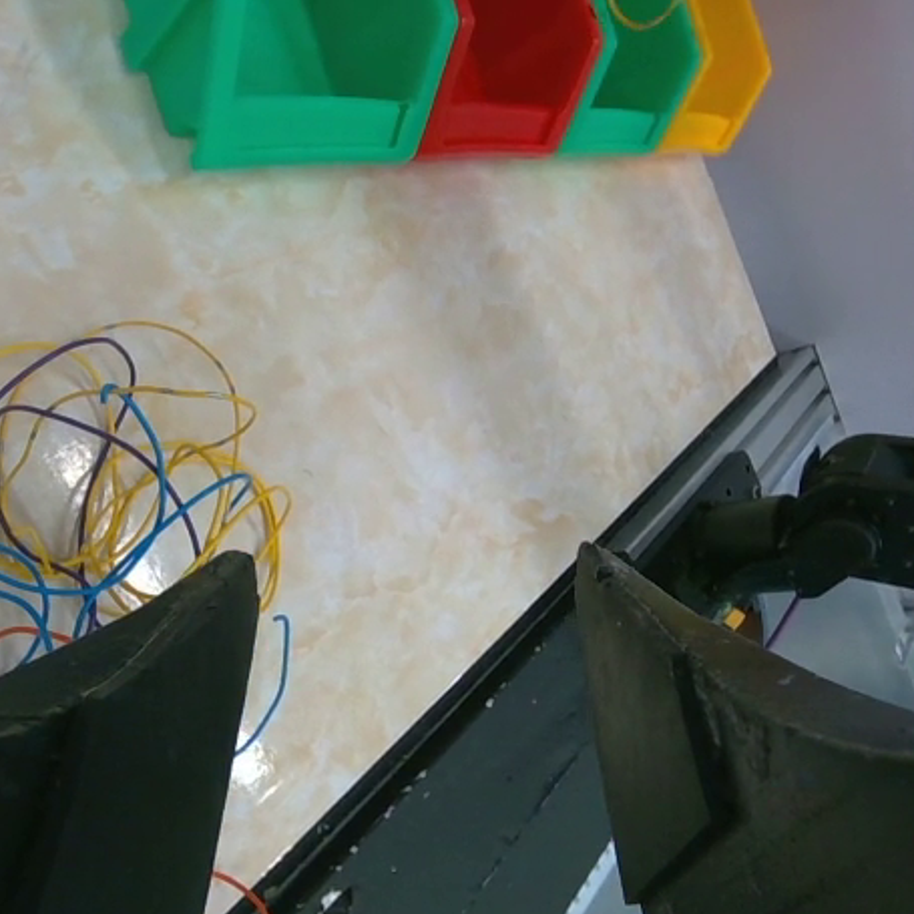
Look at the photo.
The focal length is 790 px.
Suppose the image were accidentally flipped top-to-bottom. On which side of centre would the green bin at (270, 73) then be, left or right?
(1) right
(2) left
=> (2)
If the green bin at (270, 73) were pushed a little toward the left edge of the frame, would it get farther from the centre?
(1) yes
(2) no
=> (1)
